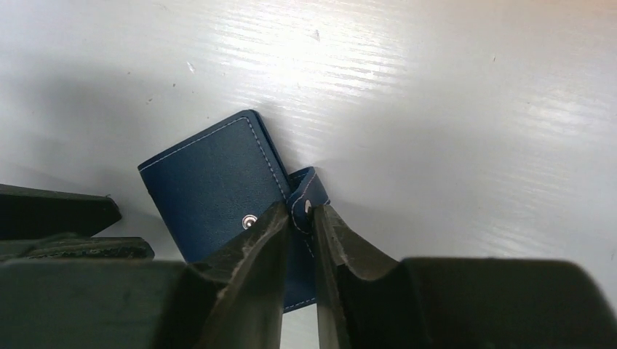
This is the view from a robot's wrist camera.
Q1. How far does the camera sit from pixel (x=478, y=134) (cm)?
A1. 15.5 cm

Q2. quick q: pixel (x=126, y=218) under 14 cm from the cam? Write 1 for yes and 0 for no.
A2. 0

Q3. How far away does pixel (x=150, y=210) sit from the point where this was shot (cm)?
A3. 19.2 cm

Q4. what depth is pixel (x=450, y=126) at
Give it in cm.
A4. 15.6 cm

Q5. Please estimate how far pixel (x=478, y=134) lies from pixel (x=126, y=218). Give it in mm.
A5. 209 mm

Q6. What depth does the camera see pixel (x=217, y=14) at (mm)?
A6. 165 mm

